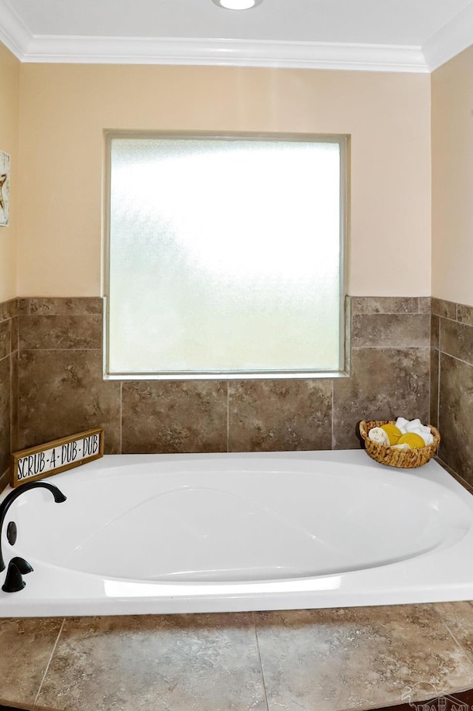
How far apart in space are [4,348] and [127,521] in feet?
2.81

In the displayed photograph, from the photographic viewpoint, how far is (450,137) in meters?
2.67

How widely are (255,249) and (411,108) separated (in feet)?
3.02

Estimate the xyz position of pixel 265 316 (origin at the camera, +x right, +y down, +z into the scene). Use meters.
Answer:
(0.14, -0.18, 2.97)

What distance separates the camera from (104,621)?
1.67 meters

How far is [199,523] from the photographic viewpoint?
2.66 meters

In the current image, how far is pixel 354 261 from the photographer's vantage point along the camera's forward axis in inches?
114

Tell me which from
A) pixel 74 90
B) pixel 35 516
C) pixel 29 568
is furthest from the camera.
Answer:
pixel 74 90

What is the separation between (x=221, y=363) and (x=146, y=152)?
1.00 metres

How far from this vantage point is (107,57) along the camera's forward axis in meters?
2.72

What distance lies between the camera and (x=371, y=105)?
2.84 m

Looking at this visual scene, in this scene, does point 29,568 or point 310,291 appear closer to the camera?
point 29,568

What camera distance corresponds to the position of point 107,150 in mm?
2856

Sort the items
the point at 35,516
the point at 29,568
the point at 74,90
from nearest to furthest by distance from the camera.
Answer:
the point at 29,568
the point at 35,516
the point at 74,90

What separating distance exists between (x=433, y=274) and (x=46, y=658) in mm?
2203

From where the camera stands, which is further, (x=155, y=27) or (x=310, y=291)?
(x=310, y=291)

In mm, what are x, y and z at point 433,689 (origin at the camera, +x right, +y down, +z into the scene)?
(447, 760, 1463)

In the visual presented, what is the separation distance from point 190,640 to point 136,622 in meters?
0.16

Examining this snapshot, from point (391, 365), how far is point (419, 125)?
3.51ft

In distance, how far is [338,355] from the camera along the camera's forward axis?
300 cm

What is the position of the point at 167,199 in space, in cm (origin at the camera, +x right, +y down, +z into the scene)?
(-31, -70, 291)

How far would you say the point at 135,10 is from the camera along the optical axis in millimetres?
2376

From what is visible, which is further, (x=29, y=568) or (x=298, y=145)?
(x=298, y=145)
